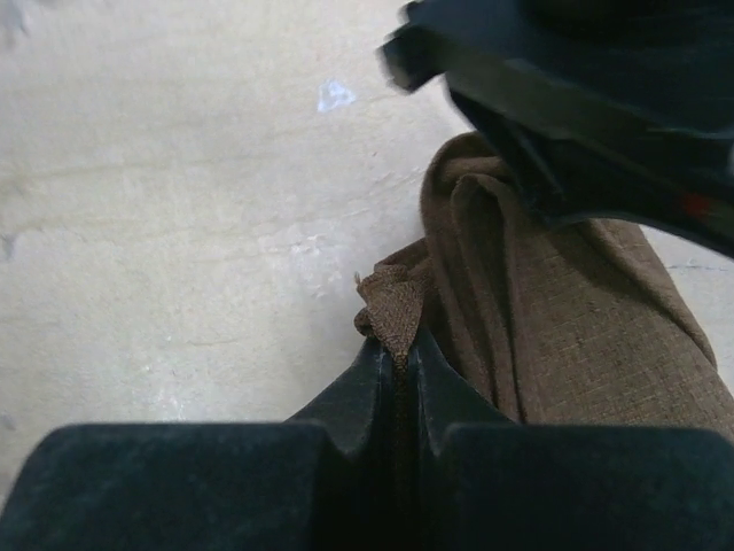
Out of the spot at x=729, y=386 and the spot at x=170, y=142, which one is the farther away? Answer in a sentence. The spot at x=170, y=142 is the more distant one.
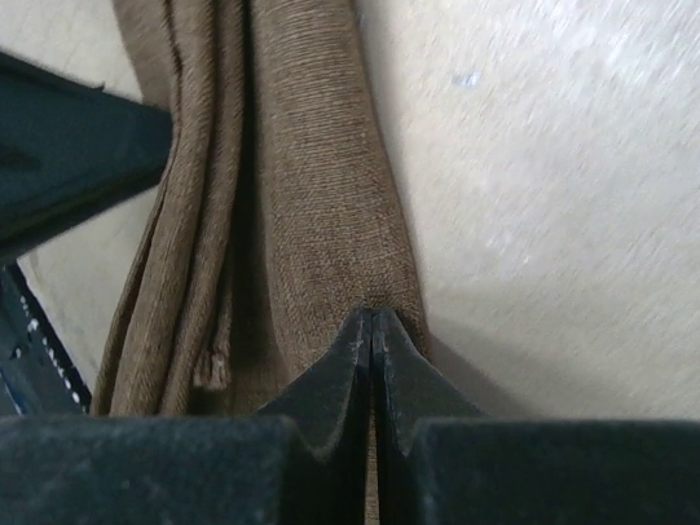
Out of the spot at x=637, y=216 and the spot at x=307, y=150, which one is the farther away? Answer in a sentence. The spot at x=307, y=150 is the more distant one.
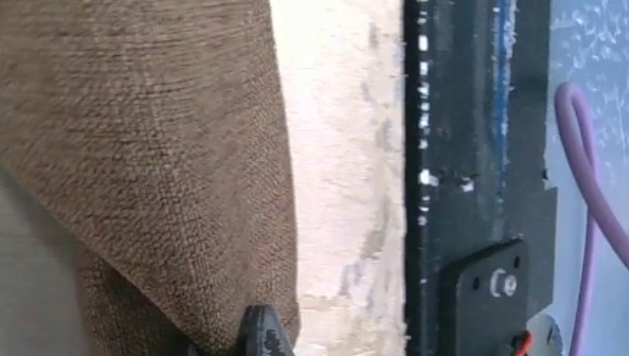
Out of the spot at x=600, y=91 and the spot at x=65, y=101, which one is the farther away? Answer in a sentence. The spot at x=600, y=91 is the more distant one.
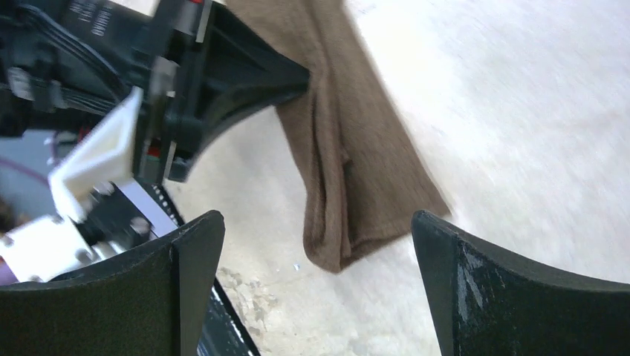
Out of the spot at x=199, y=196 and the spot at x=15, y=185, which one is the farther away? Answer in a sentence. The spot at x=15, y=185 is the more distant one.
